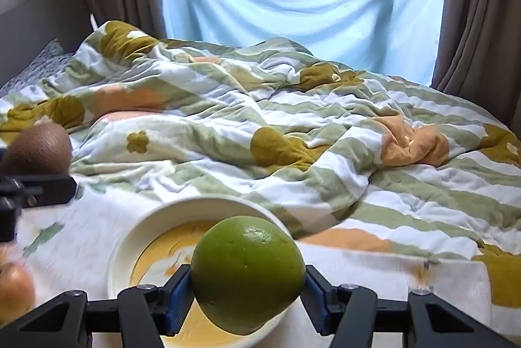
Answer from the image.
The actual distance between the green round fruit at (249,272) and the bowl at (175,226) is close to eleven inches.
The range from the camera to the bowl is fifteen inches.
